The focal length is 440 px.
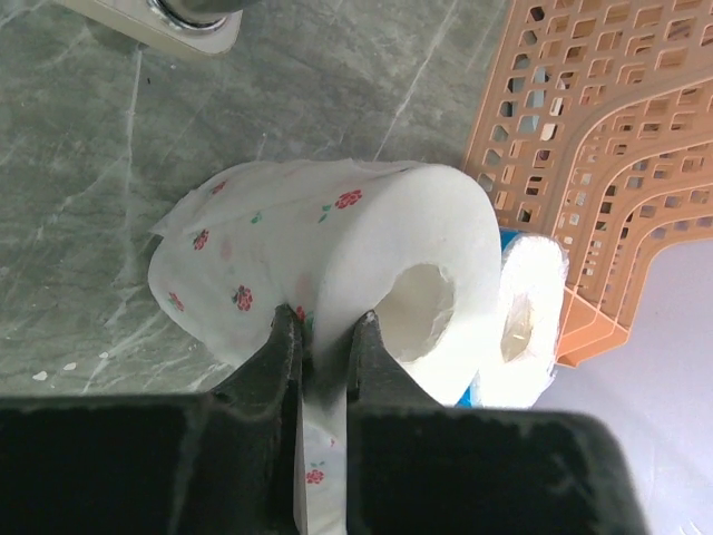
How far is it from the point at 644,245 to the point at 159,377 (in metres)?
0.558

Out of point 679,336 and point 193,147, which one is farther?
point 679,336

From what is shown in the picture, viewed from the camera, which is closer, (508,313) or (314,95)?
(508,313)

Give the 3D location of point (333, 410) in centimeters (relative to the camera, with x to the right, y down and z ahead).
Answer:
(-0.7, 4.5, 14.0)

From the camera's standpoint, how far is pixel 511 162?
1.087 feet

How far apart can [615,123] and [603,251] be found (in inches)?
4.71

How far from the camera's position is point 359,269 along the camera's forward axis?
136 millimetres

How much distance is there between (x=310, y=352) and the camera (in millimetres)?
134

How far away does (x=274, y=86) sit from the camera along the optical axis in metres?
0.228

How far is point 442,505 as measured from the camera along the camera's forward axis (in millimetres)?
35

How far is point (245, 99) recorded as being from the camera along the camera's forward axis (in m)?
0.218

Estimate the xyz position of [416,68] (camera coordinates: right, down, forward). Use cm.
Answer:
(4.2, -14.0, 30.1)

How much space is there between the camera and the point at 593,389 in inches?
21.88

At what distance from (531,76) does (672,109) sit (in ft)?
0.380

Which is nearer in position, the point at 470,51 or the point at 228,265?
the point at 228,265

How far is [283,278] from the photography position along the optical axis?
144 millimetres

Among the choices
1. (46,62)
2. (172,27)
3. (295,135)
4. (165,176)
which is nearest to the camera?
(172,27)

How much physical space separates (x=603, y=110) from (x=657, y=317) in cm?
35.1

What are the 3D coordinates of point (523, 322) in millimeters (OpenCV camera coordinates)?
(90, 28, 234)

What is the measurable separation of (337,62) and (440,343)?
6.87 inches

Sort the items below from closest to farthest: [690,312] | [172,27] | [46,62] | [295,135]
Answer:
[172,27] < [46,62] < [295,135] < [690,312]

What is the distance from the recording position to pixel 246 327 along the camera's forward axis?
6.27 inches

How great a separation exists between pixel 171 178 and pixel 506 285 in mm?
167
